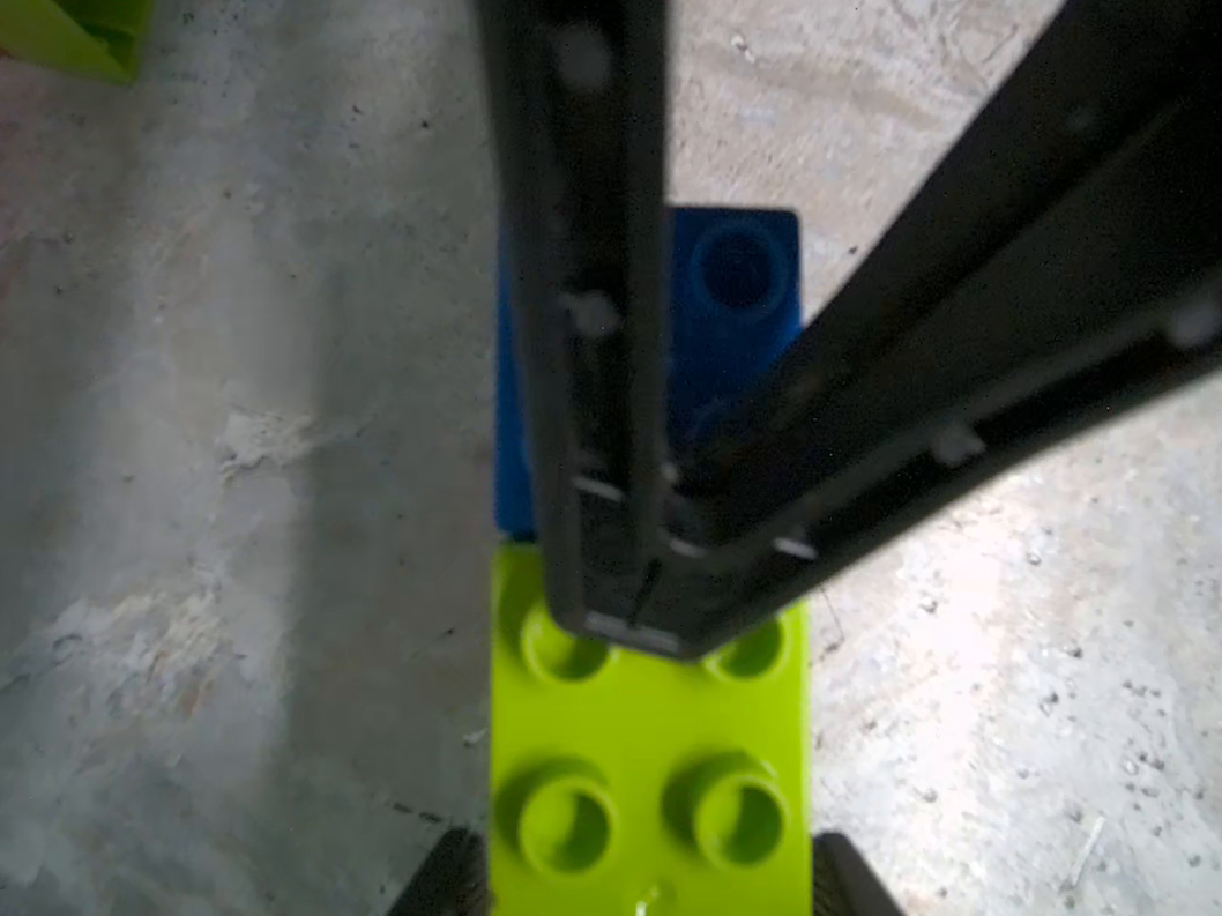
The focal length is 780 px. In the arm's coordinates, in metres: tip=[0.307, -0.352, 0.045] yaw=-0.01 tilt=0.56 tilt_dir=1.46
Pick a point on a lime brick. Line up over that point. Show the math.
Lime brick: at (653, 896)
Spot straight below the gripper: (644, 853)
Error right in the image: about 0.000 m
Error up in the image: about 0.005 m (measured in the arm's xy plane; from this camera angle, the point appears below the landing spot)
Image right, in the arm's axes = (cos(yaw), sin(yaw)) = (cos(-0.01), sin(-0.01)) = (1.000, -0.010)
Image up, in the arm's axes = (-sin(yaw), cos(yaw)) = (0.010, 1.000)
Move = error right * image right + error up * image up = 0.000 * (1.000, -0.010) + 0.005 * (0.010, 1.000) = (0.000, 0.005) m
Target = tip + move = (0.307, -0.352) + (0.000, 0.005) = (0.307, -0.347) m
Length of the move = sqrt(0.000^2 + 0.005^2) = 0.005 m
Lined up before moving (within 0.02 m)? 0.005 < 0.02, so yes
